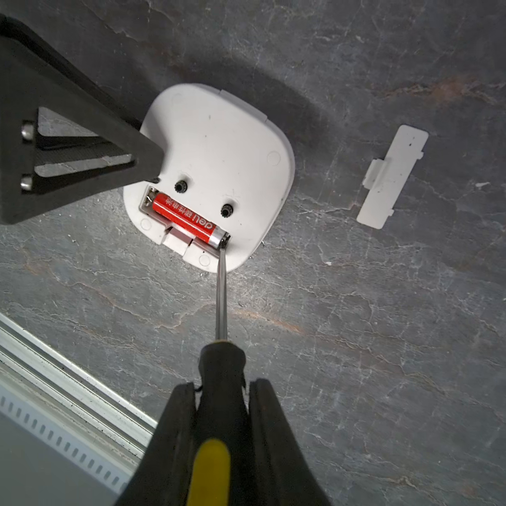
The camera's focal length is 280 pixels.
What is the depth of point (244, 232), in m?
0.17
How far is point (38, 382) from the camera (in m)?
0.31
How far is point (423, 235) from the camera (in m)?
0.18
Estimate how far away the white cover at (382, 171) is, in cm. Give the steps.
Physical span ≈ 2.5 cm
Opposite edges: (369, 165), (404, 183)
Apparent span = √((404 − 369)² + (183 − 165)²) = 39 px
Distance = focal length × physical span ÷ apparent span = 280 × 2.5 ÷ 39 = 17.9 cm
